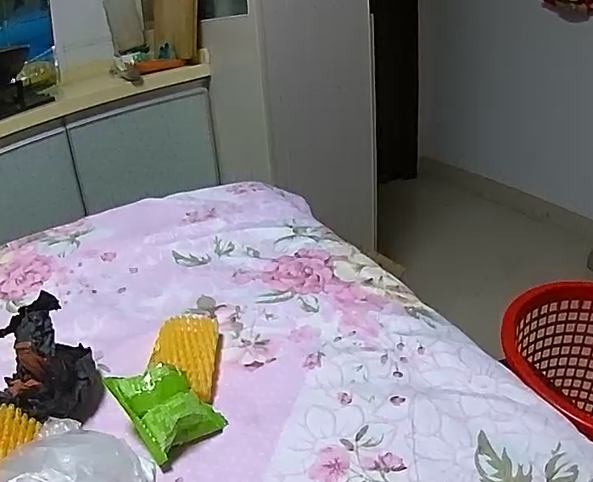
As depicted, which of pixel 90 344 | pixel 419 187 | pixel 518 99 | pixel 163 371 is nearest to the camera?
pixel 163 371

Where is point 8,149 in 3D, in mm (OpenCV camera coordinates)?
(-670, -252, 1096)

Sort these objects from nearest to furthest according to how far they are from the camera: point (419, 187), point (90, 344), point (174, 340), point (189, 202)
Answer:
point (174, 340)
point (90, 344)
point (189, 202)
point (419, 187)

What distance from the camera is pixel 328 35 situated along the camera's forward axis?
117.9 centimetres

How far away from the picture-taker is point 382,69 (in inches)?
95.08

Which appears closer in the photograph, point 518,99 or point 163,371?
point 163,371

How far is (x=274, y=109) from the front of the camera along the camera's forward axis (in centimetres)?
117.4

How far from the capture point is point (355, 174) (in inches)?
53.96

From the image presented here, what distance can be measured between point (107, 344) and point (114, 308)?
0.174 ft

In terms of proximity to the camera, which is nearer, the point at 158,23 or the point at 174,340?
the point at 174,340

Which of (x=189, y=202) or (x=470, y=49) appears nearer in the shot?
(x=189, y=202)

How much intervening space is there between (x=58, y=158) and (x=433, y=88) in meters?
1.913

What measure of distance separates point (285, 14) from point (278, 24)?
30 mm

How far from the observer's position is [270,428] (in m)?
0.290

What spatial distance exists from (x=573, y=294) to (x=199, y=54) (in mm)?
1151

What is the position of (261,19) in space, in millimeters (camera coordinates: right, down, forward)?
(-78, -494, 1078)

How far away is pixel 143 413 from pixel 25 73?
1.594 metres

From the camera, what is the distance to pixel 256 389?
0.323 meters

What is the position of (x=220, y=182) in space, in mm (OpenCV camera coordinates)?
(-211, -171, 1470)

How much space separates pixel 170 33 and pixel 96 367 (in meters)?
1.213

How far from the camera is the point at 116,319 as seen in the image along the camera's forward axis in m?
0.412

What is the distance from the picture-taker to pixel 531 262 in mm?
1849

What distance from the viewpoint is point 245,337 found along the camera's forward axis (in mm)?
376
